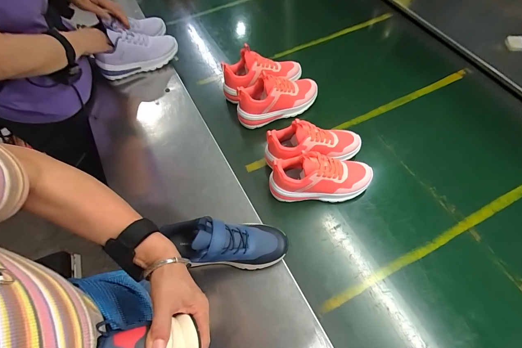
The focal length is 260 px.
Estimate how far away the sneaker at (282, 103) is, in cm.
65.6
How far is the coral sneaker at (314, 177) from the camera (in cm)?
55.7
